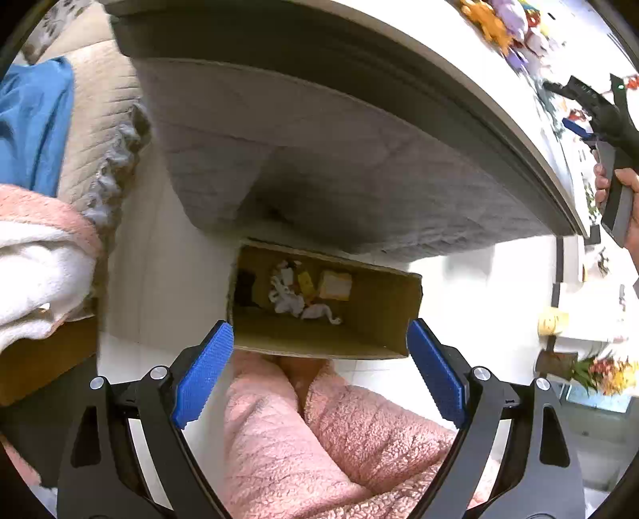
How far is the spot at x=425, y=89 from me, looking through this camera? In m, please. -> About 0.130m.
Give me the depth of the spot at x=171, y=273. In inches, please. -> About 25.3in.
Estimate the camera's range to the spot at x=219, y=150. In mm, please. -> About 259mm.
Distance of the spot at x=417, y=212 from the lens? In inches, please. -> About 14.7in.
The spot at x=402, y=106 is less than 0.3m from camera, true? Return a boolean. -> True
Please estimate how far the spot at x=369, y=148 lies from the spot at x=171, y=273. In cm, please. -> About 67.1cm.
